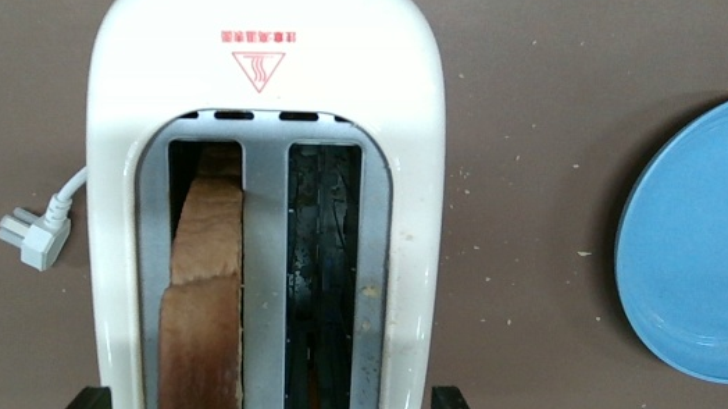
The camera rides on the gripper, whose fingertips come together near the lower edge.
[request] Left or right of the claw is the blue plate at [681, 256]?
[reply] Right
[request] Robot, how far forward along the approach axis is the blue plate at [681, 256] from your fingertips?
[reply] 194 millimeters
